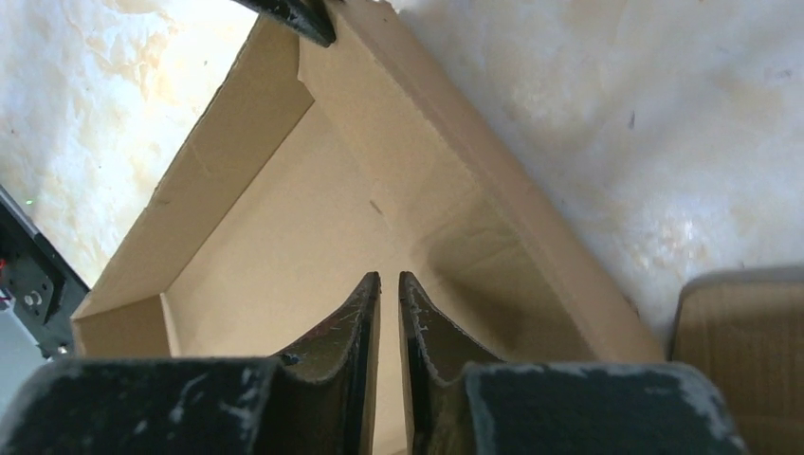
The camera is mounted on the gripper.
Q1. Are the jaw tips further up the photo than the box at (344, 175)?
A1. no

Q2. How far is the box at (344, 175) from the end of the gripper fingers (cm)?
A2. 7.9

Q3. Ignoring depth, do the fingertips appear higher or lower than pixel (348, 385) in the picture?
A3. higher

